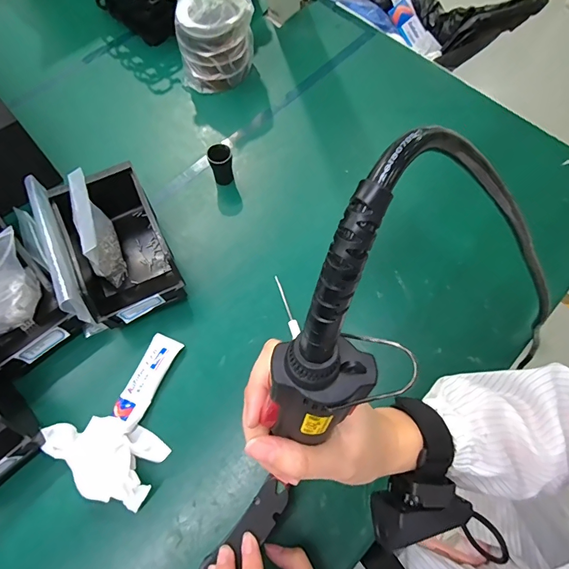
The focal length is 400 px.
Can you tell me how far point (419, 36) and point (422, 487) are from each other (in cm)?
99.4

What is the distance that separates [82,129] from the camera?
605 mm

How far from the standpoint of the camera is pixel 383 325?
0.490 m

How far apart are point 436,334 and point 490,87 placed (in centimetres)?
213.4

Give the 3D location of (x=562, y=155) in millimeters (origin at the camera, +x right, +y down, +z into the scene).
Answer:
(408, -189, 586)

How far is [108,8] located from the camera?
680mm

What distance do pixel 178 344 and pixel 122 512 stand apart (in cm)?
18.0

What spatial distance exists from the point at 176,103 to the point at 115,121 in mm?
97

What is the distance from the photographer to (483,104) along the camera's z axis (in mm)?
618

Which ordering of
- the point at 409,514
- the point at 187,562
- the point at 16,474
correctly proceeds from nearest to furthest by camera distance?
1. the point at 409,514
2. the point at 187,562
3. the point at 16,474

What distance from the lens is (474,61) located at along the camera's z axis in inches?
79.86

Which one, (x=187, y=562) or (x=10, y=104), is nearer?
(x=187, y=562)

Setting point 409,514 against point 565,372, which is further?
point 565,372

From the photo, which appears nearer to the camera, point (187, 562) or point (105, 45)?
point (187, 562)

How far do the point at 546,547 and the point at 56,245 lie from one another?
0.575 metres

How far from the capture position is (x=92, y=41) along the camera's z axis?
0.679 metres

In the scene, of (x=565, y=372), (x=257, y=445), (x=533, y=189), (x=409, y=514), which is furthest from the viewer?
(x=533, y=189)

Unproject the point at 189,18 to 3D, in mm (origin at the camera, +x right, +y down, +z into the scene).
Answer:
(-135, -379, 570)

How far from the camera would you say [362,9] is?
0.946 metres

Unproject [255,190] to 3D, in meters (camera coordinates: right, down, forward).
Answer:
(-0.041, -0.133, 0.568)

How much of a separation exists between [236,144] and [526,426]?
504mm

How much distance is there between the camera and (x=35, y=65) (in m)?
0.655

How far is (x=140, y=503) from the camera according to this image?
0.396 meters
